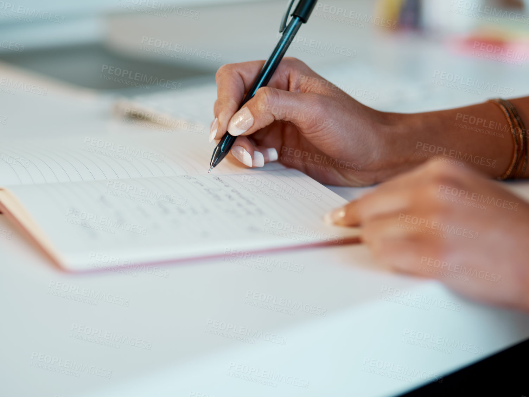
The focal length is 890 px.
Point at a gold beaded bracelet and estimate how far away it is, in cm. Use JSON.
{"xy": [517, 138], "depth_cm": 63.2}
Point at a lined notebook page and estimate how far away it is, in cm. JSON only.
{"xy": [180, 215], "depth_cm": 49.1}
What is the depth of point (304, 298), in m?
0.442
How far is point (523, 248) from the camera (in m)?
0.462
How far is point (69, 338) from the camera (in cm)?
41.4
